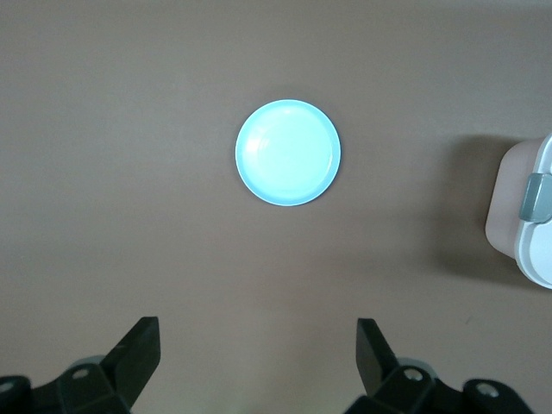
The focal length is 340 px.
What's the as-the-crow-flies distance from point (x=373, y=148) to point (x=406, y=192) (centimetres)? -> 9.9
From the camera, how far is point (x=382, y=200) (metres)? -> 0.606
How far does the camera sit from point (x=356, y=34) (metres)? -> 0.574
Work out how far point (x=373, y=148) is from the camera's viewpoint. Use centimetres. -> 59.6
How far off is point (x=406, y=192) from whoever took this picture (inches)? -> 23.7
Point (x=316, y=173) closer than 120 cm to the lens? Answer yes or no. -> yes
